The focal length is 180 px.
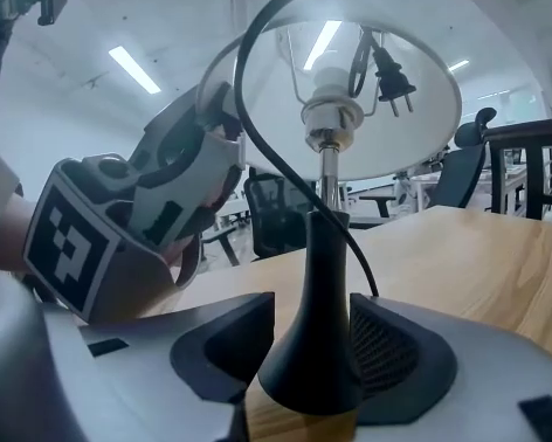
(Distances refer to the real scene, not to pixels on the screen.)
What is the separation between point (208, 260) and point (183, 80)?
11.778ft

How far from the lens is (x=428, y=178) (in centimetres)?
127.6

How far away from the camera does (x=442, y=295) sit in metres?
0.163

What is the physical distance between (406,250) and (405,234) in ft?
0.303

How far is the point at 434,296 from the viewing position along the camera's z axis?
0.169m

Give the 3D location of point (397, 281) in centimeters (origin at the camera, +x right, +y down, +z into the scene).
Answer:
(18.3, 9.8, 22.8)

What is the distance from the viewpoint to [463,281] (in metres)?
0.163

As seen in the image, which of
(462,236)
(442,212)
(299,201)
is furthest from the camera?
(299,201)

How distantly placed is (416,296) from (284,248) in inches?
40.96

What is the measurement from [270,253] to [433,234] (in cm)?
103.5

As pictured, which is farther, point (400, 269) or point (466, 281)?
point (400, 269)

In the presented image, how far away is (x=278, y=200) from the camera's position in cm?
117.2

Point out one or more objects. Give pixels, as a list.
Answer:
- plug [393,82]

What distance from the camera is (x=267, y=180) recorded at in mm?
1181

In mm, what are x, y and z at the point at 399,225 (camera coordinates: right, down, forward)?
(352, 16, 433)

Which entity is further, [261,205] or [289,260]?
[261,205]

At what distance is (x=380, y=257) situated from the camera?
308mm

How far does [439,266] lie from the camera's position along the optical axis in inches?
8.51
